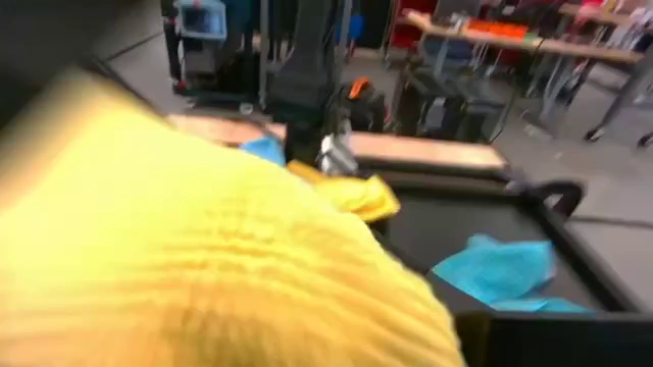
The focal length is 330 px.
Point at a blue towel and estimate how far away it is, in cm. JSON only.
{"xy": [495, 270], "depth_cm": 33.3}
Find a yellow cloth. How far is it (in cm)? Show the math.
Location: (363, 198)
Endpoints: (289, 163), (398, 210)
Apparent size = sqrt((398 - 289)^2 + (210 - 163)^2) = 119 px
Physical size ≈ 16.0 cm
Depth = focal length * physical size / apparent size = 330 * 16.0 / 119 = 44.4 cm
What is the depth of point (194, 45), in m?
2.299
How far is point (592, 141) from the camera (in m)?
2.973
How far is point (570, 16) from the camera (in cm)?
307.9
